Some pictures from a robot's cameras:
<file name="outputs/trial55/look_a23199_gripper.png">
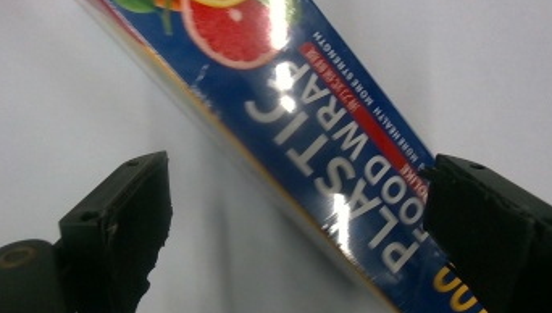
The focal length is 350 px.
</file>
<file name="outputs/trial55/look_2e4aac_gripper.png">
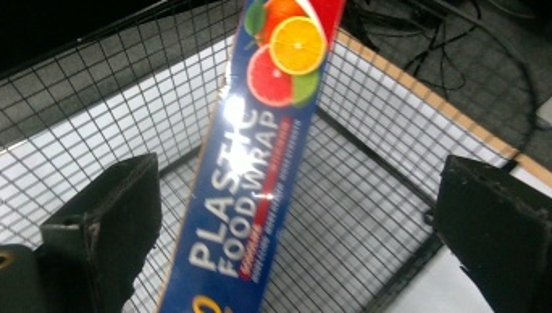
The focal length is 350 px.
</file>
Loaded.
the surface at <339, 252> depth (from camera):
11.5 in
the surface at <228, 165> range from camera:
6.9 in
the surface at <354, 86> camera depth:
15.4 in
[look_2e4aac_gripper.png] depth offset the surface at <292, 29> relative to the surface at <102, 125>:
-6.7 in
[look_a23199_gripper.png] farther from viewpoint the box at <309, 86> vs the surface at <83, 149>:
the surface at <83, 149>
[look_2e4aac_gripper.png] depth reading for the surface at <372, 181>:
13.0 in
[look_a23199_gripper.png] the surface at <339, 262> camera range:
7.3 in
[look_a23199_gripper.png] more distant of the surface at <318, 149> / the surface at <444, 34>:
the surface at <444, 34>
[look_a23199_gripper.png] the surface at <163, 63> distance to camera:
4.1 in
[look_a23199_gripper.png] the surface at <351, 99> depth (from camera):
4.8 in
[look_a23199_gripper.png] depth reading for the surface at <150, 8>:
4.0 in
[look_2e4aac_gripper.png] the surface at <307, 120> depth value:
7.0 in
